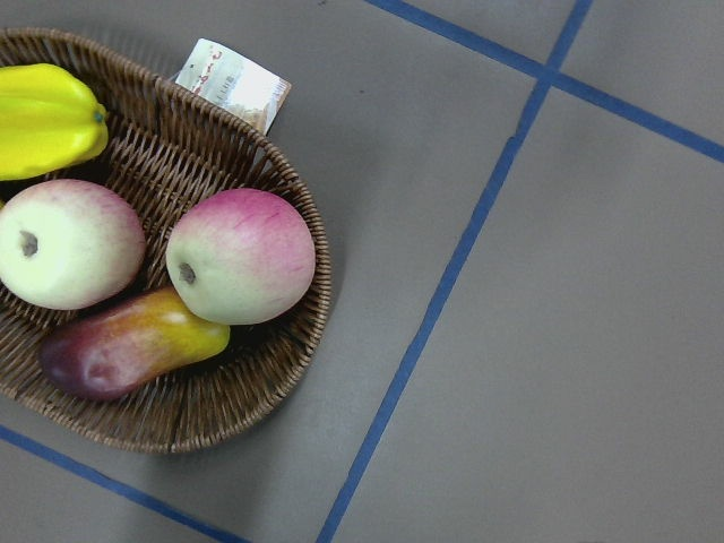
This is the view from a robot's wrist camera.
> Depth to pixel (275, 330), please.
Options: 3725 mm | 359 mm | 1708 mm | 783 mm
359 mm
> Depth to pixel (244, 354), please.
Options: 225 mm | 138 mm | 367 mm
367 mm
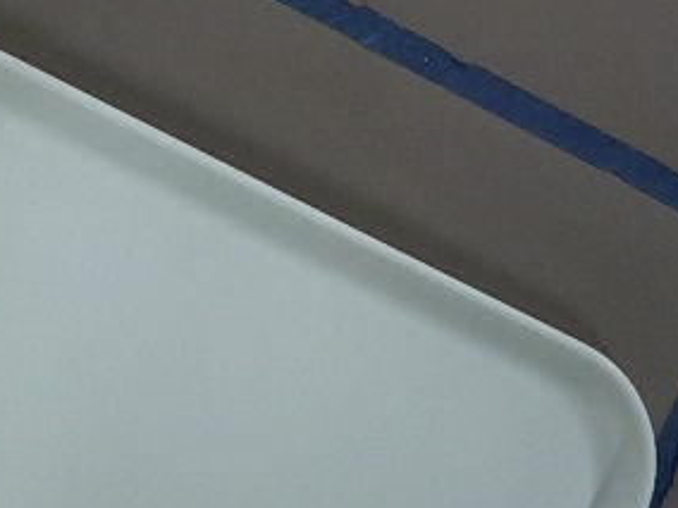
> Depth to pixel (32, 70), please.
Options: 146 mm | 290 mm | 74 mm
290 mm
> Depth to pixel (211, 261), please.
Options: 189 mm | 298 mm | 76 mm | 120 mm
298 mm
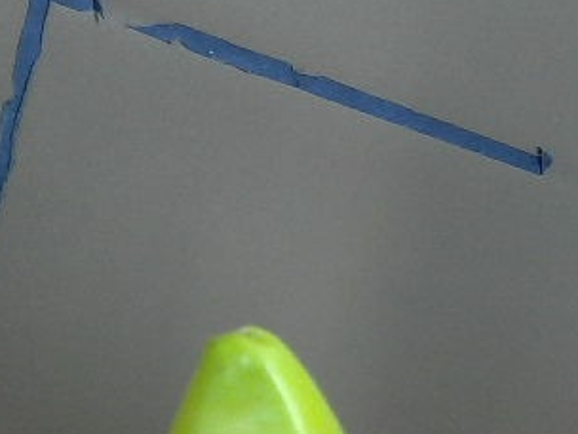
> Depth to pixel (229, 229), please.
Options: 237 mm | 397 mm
397 mm
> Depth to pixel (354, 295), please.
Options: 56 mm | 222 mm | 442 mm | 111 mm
442 mm
